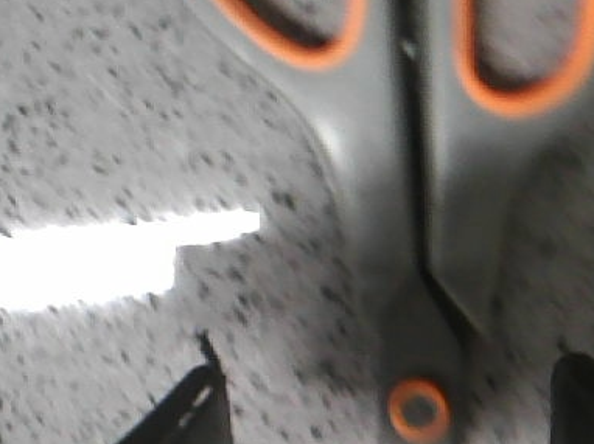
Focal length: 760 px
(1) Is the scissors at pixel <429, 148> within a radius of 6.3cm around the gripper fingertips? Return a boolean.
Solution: true
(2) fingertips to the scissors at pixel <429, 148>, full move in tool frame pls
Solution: 0.7cm to the right, 3.6cm up and 2.5cm forward
